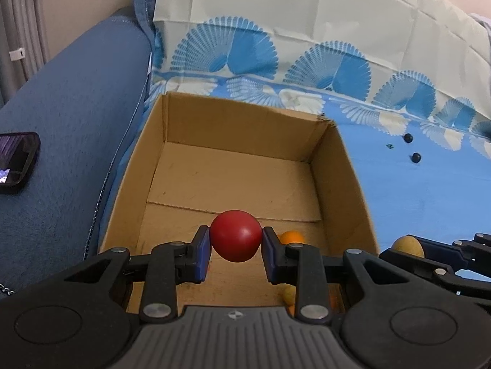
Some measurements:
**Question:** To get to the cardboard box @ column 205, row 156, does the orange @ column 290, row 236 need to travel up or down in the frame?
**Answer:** up

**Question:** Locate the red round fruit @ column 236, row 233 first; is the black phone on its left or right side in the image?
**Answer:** left

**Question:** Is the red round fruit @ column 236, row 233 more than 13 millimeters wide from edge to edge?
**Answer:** yes

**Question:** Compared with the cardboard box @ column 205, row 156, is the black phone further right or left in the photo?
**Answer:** left

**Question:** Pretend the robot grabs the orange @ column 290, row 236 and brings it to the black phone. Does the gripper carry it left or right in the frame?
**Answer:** left

